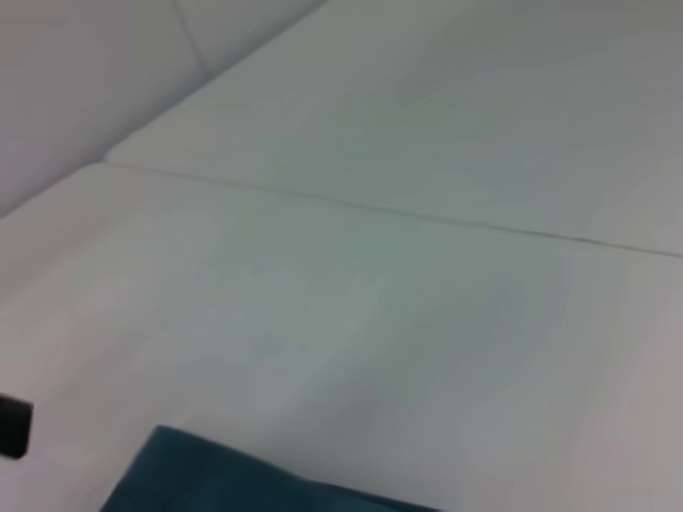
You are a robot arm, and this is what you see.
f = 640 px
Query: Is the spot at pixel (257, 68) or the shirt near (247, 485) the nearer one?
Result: the shirt near (247, 485)
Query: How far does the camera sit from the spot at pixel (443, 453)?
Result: around 28.7 cm
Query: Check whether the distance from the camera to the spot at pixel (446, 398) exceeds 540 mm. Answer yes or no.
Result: no
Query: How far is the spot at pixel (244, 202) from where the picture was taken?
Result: around 55.1 cm
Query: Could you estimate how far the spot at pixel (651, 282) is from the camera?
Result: around 33.1 cm
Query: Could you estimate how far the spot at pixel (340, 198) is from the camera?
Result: around 50.2 cm
